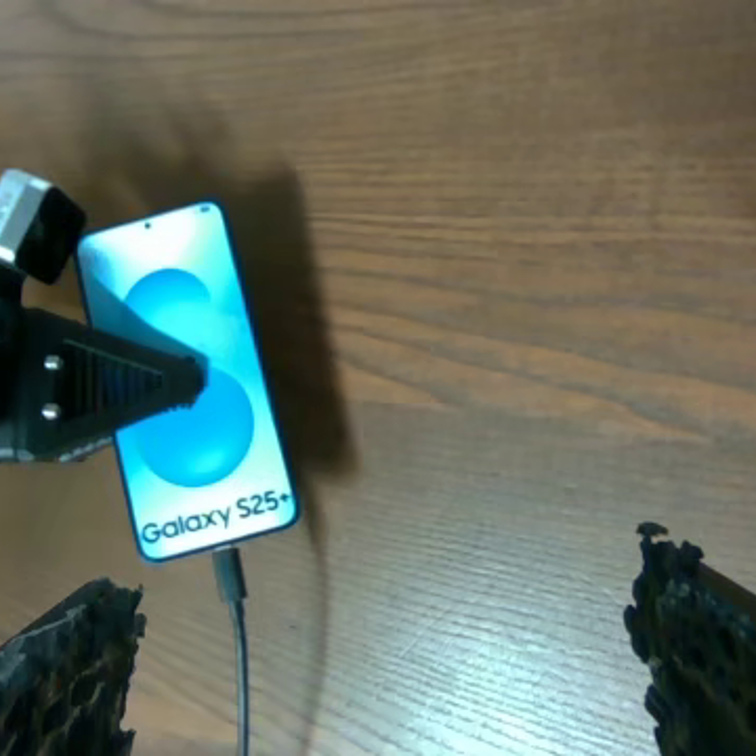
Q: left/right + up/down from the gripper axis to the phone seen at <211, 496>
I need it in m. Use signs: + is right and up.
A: [-0.064, -0.099]
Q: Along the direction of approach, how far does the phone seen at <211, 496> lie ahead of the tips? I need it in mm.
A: 174
